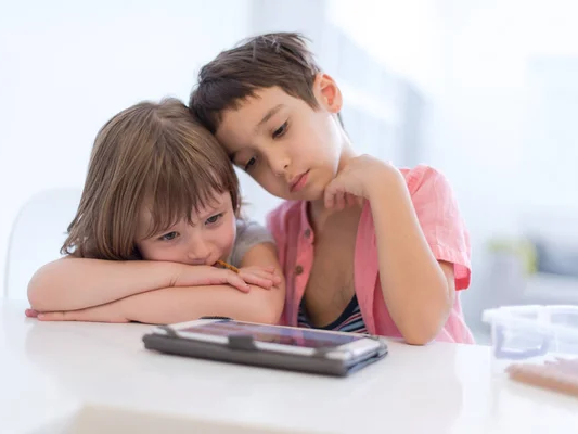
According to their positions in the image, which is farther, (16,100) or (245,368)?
(16,100)

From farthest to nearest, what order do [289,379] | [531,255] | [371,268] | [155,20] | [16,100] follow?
[531,255] → [155,20] → [16,100] → [371,268] → [289,379]

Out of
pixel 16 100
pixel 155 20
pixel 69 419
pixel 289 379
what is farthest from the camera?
pixel 155 20

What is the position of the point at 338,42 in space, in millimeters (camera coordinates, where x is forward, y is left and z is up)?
(2312, -159, 556)

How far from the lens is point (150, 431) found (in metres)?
0.46

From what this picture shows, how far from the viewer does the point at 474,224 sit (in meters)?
4.02

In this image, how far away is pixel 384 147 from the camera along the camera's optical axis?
2.92 metres

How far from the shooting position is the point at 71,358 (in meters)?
0.62

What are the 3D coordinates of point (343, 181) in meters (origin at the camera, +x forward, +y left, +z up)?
(0.97, -0.07, 0.05)

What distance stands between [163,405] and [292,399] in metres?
0.09

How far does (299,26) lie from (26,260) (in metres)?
1.36

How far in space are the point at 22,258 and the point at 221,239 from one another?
0.34 metres

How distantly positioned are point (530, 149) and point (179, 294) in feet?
11.5

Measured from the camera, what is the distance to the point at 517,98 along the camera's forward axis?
3.97 m

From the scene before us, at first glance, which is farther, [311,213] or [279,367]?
[311,213]

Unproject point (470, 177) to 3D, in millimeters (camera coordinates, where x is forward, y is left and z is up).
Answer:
(3972, -993, 217)

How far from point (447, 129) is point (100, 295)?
3306 millimetres

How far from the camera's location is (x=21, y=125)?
1.28m

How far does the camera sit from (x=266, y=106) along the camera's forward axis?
1.01 m

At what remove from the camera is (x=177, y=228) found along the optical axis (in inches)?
38.1

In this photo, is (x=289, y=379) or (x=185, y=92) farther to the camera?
(x=185, y=92)

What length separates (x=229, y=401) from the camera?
1.61 feet

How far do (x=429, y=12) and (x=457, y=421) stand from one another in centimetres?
349
